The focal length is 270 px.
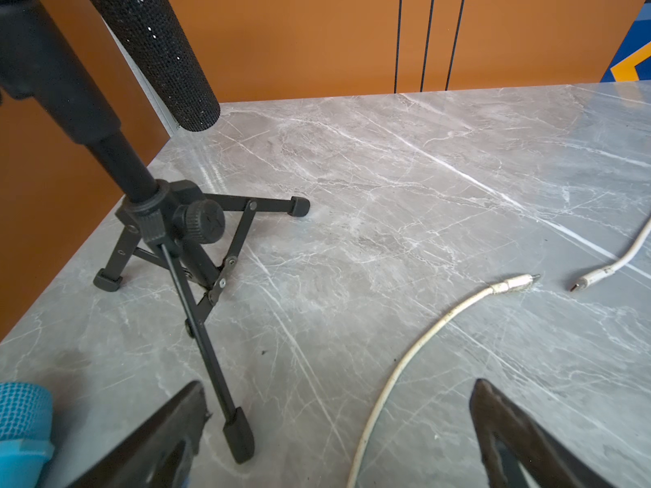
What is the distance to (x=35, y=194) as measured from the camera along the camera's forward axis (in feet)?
0.841

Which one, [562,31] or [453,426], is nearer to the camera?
[453,426]

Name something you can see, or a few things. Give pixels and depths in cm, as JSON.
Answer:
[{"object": "black tripod microphone stand", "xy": [177, 219], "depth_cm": 13.8}]

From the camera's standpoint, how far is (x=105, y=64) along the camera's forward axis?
0.346 m

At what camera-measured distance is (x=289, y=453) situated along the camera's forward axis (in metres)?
0.143

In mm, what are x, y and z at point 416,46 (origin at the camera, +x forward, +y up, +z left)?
(353, 247, -122)

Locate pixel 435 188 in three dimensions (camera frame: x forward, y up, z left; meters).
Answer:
(0.249, 0.049, -0.103)

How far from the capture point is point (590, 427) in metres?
0.131

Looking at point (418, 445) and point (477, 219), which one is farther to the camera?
point (477, 219)

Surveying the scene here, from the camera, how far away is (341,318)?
0.184 m

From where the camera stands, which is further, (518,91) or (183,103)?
(518,91)

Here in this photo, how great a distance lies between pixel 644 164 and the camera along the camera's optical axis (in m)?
0.231

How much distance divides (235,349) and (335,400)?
2.79 inches

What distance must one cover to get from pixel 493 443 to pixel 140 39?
0.823 ft

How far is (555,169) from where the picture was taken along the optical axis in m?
0.243

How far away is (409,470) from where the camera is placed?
0.132m

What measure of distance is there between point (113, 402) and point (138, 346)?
0.031m

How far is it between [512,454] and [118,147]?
0.169 m
